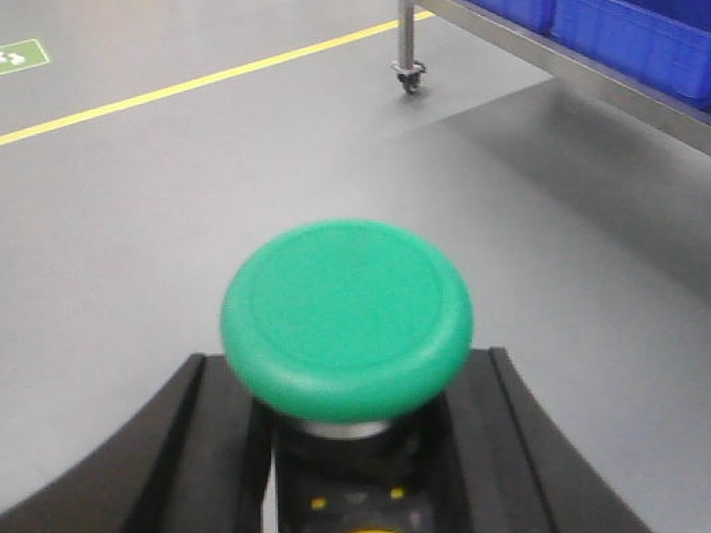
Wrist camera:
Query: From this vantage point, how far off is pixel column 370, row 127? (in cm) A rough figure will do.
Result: I'd estimate 207 cm.
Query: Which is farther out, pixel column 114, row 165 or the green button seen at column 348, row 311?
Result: Probably pixel column 114, row 165.
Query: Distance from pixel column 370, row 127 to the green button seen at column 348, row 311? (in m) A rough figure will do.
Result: Best guess: 2.02 m.
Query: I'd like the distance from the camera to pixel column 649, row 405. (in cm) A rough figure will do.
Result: That's 129 cm.
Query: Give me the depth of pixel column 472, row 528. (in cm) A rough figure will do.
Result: Maybe 9 cm.
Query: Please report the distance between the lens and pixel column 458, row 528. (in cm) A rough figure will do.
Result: Depth: 10 cm.
